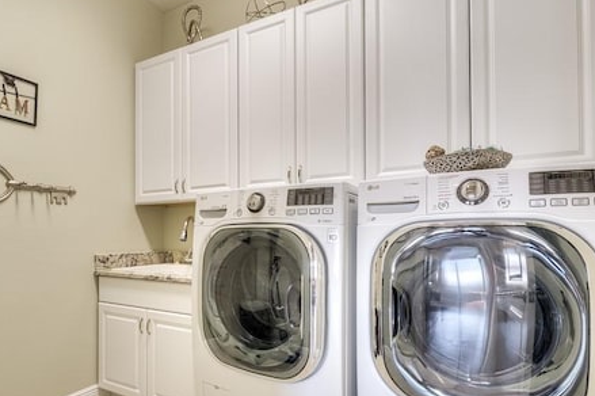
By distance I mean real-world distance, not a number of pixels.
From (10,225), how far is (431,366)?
6.73 feet

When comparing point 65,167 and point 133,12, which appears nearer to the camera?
point 65,167

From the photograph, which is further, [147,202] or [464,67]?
[147,202]

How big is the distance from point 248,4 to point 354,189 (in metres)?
1.79

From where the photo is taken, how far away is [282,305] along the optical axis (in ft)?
4.37

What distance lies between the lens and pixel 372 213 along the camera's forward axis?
1.22 m

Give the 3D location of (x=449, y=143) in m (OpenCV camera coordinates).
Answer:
(0.65, -0.23, 1.70)

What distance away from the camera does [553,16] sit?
1.61m

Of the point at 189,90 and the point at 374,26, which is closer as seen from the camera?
the point at 374,26

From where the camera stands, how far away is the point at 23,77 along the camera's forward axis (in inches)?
72.1

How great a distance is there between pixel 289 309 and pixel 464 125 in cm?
110

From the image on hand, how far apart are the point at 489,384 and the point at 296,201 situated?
81cm

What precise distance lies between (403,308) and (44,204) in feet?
6.37

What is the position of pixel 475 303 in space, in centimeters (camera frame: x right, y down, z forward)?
(51, 31, 109)

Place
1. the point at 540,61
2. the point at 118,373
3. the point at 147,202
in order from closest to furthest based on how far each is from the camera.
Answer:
the point at 540,61, the point at 118,373, the point at 147,202

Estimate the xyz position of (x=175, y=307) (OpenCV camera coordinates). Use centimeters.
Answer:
(-67, 60, 182)

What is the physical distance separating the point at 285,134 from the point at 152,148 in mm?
1010

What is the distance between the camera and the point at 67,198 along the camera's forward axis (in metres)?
1.99

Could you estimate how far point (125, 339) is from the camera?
1956mm

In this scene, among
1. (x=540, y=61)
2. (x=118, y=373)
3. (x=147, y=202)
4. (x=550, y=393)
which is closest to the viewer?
(x=550, y=393)

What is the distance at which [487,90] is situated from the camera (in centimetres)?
167

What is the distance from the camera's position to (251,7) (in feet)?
8.41

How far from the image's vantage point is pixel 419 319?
1.14 m
